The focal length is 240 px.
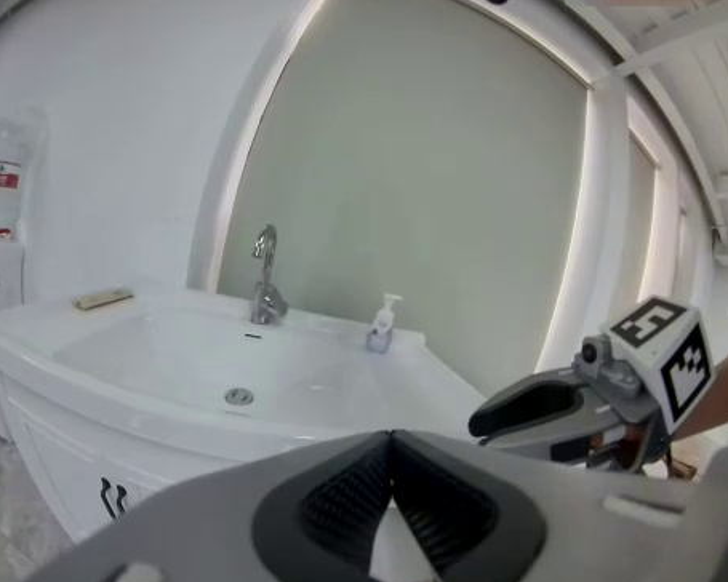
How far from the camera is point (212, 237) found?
29.85 inches

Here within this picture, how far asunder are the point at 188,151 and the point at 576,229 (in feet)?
5.63

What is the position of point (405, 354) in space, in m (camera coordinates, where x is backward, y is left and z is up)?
(-0.693, -0.123, -0.188)

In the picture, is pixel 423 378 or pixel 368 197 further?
pixel 368 197

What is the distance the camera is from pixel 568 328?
0.96 m

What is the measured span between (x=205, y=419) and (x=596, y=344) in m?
0.38

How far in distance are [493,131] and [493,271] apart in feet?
2.09

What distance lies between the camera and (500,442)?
0.443ft

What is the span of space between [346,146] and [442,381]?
2.796 ft

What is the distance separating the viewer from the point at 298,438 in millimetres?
234

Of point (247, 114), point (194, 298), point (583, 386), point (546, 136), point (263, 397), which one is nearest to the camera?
point (583, 386)

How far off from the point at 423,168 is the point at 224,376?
95.6cm

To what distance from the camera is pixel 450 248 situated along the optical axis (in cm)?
92.9

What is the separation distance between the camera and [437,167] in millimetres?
892

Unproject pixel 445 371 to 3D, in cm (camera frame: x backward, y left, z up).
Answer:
(-59.2, -21.5, -21.2)

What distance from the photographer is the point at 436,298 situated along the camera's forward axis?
3.084 ft

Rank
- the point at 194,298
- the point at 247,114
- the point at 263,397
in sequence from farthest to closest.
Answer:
the point at 247,114 → the point at 194,298 → the point at 263,397

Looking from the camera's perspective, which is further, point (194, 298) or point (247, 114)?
point (247, 114)

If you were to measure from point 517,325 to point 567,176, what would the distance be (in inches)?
33.72

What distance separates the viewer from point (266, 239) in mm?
511

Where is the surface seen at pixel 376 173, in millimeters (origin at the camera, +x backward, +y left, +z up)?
(-863, -43, 438)

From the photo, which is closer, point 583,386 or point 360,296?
point 583,386

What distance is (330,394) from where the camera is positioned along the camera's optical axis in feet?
1.82
